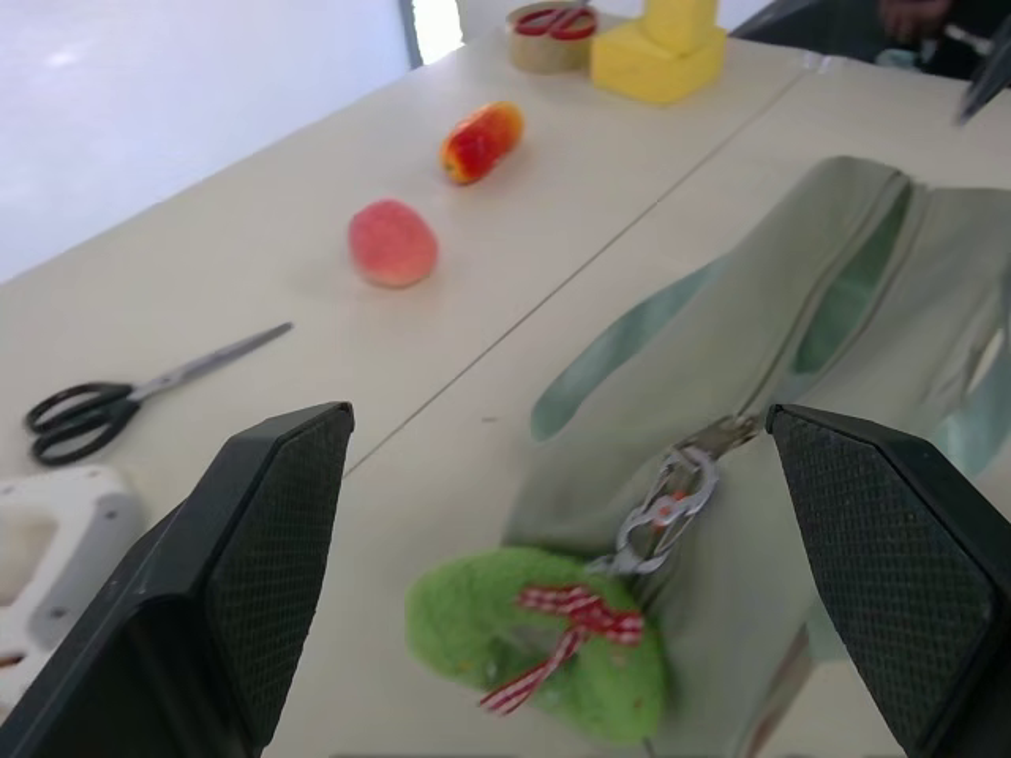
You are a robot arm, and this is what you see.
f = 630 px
**What's the biggest dimension of the green plush keychain at 545,637?
1. 4.0 cm
2. 12.5 cm
3. 2.3 cm
4. 7.1 cm**
4

**distance from camera to the green plush keychain at 545,637?
1. 15.7 cm
2. 5.3 cm
3. 9.1 cm**
1

